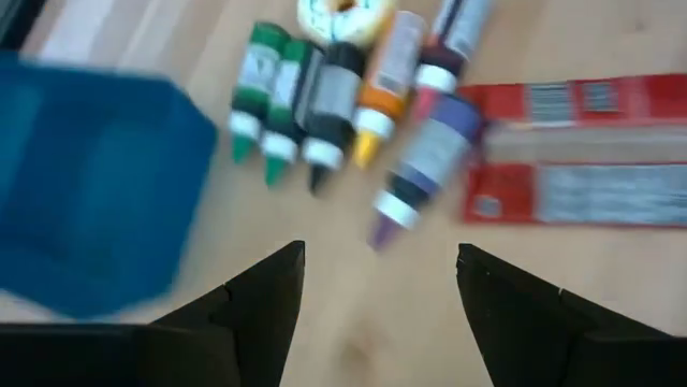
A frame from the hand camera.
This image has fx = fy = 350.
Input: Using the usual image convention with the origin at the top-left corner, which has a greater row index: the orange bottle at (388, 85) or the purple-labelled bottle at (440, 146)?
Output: the purple-labelled bottle
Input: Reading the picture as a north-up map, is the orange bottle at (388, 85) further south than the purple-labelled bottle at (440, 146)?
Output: no
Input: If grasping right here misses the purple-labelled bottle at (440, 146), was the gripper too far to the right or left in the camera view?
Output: left
